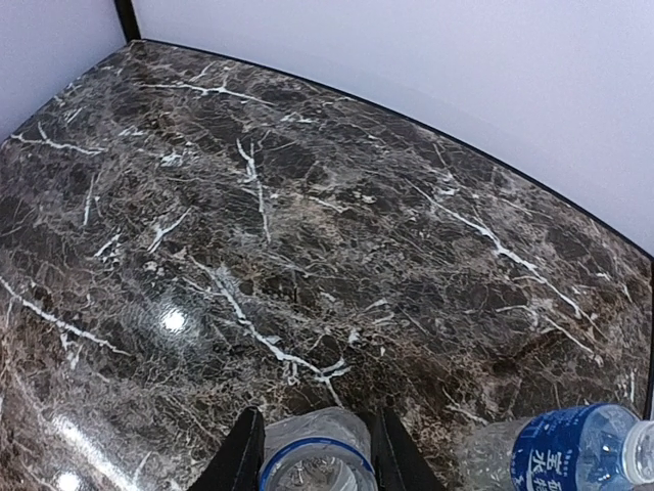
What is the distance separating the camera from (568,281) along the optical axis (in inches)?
14.11

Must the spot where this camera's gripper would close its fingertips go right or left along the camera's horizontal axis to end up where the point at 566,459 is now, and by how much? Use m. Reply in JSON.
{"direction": "right", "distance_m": 0.132}

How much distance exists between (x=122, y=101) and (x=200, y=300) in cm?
40.5

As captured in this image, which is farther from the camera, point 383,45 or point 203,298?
point 383,45

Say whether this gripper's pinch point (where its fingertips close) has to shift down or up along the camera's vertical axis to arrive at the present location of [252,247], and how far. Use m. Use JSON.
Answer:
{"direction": "up", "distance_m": 0.051}

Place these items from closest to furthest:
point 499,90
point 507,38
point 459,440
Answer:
point 459,440 → point 507,38 → point 499,90

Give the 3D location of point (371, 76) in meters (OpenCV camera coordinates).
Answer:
(0.083, -0.260, 0.490)

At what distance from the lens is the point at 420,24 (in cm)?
38.5

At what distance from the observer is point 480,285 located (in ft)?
1.159

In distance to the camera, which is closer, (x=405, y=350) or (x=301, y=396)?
(x=301, y=396)

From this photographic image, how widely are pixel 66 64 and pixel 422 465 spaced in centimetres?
86.0

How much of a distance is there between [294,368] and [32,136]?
1.973 feet

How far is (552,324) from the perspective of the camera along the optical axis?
0.330 m

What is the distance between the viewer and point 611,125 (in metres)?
0.328

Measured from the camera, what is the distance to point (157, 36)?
63.2cm

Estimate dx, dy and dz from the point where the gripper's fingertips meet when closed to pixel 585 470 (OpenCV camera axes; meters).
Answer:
(0.135, 0.061, 0.022)

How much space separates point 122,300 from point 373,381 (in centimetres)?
26.6

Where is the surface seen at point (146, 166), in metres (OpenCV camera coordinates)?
(-0.228, -0.107, 0.422)

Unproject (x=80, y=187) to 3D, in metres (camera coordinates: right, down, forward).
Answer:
(-0.327, -0.081, 0.402)

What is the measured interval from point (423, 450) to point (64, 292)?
409mm

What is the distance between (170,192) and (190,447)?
0.288m

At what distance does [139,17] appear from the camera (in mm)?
612

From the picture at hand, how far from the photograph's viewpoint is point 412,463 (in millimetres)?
64

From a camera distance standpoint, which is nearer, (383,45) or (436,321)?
(436,321)

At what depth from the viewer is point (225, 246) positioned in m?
0.365

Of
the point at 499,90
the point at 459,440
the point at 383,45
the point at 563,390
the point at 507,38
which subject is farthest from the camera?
the point at 383,45

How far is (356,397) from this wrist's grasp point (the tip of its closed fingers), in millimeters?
218
